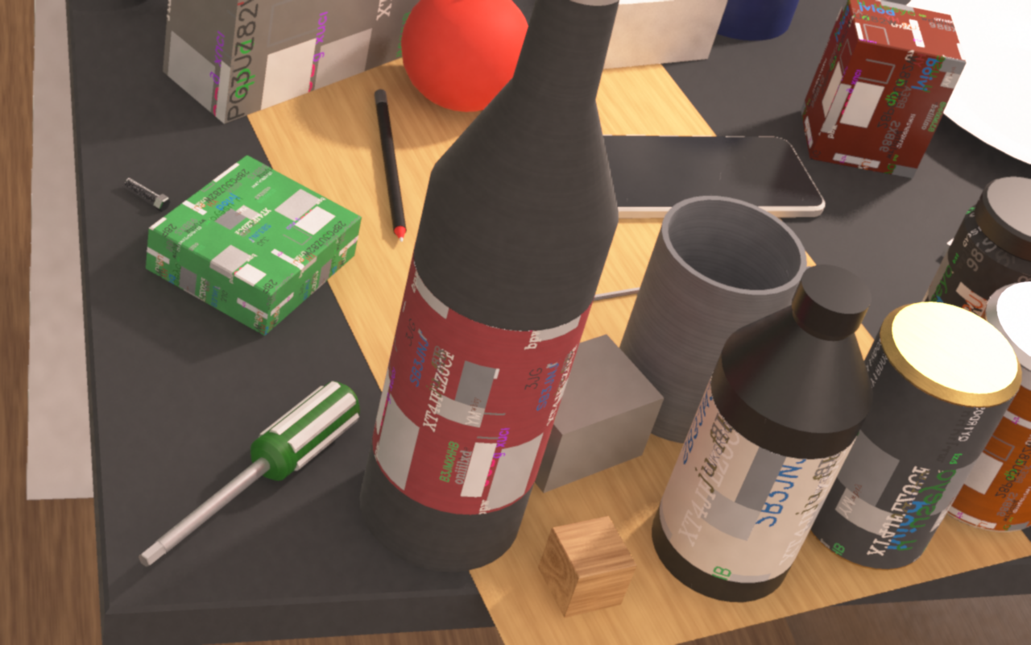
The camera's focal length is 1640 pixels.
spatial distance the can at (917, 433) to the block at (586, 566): 158 mm
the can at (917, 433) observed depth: 729 mm
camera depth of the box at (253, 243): 829 mm
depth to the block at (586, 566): 719 mm
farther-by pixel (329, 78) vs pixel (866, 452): 238 mm
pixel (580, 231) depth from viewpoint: 619 mm
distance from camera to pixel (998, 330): 774 mm
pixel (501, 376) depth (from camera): 656 mm
